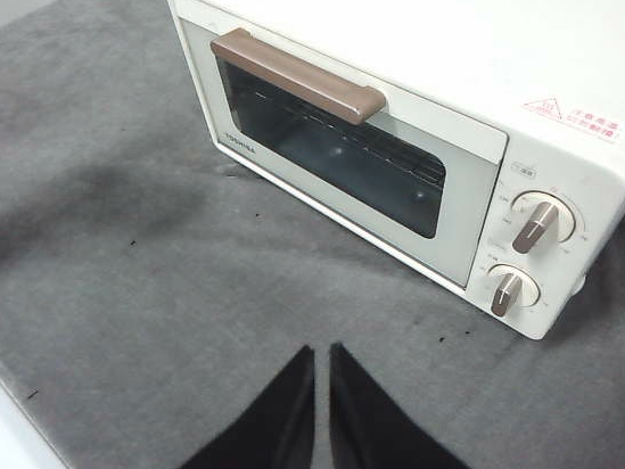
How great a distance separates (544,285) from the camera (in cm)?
33.5

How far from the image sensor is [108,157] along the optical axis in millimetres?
589

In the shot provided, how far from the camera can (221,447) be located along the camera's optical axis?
78 mm

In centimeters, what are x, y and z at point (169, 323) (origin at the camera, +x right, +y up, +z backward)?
(-12.5, -7.8, -45.1)

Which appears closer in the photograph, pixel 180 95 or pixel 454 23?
pixel 454 23

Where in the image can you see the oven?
[425, 116]

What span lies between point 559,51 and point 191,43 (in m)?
0.296

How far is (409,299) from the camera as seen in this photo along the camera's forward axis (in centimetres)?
44.6

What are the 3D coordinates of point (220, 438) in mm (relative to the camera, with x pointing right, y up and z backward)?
(-15, -32, -81)

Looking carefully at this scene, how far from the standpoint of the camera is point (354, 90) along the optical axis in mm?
326

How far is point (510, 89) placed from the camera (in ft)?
0.963

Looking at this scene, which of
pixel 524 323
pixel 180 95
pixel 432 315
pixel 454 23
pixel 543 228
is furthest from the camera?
pixel 180 95

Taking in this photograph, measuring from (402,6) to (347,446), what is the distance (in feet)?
1.092

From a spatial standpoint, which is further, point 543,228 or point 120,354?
point 120,354

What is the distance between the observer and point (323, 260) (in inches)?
18.86

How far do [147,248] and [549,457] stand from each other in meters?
0.386

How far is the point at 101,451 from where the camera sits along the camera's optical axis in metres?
0.388

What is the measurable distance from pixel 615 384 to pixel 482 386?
9.9cm
